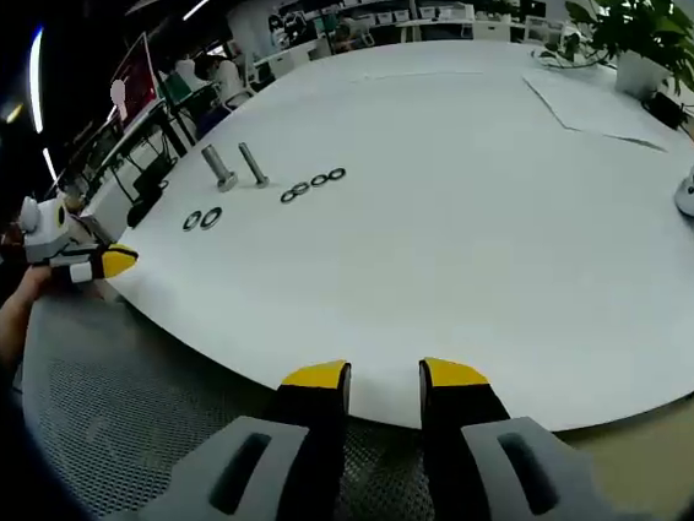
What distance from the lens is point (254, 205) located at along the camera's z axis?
276mm

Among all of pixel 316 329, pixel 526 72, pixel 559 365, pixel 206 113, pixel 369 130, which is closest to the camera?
pixel 559 365

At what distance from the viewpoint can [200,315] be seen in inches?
8.05

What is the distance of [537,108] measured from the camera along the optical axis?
24.6 cm

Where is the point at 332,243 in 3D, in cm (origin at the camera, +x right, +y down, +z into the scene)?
(-1.1, -1.4, 20.4)

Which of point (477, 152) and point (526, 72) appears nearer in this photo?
point (477, 152)

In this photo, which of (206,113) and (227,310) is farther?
(206,113)

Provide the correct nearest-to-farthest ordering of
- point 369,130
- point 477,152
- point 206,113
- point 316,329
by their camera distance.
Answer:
point 316,329 → point 477,152 → point 369,130 → point 206,113

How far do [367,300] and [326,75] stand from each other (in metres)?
0.73

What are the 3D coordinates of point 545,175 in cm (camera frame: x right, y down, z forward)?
(18.1, -7.7, 17.7)

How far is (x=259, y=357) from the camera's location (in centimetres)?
16.5

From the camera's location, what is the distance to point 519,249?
149 millimetres

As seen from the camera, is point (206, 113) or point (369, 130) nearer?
point (369, 130)

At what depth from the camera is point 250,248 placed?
0.23 metres

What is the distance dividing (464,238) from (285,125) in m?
0.39

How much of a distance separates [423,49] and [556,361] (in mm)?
910

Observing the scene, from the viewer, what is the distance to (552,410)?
0.287 ft

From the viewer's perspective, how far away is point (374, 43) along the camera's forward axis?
329.2 centimetres

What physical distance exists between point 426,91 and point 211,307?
1.419ft

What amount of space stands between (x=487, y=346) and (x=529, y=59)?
2.556 feet

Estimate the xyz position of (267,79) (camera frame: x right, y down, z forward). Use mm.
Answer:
(-1262, -2668, 3038)

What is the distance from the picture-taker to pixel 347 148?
288mm

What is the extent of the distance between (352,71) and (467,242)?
0.63m
